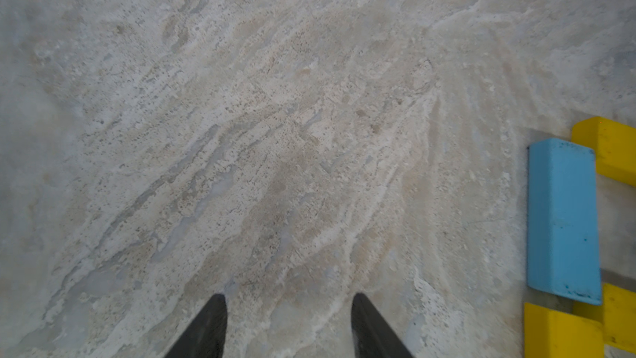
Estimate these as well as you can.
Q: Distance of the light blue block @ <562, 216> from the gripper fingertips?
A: 16.9 cm
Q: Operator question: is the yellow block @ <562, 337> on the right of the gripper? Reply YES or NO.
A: YES
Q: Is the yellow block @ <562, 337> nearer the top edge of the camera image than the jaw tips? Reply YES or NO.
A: NO
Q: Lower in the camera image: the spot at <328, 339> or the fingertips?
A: the spot at <328, 339>
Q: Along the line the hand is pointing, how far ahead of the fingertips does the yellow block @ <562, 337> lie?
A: 1.5 cm
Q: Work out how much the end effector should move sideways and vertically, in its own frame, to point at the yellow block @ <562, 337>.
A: right: 14.4 cm; down: 4.7 cm
